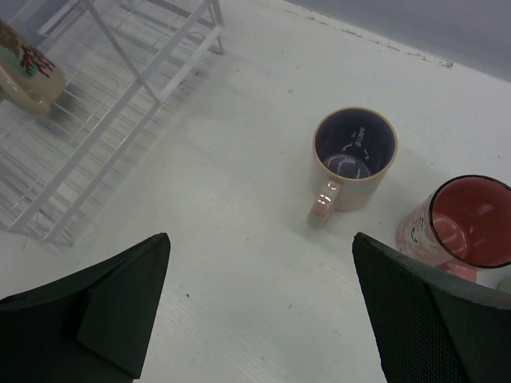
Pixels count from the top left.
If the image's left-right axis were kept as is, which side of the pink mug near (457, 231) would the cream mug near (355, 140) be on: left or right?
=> left
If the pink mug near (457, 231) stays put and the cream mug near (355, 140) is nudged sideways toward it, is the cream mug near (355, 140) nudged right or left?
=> right
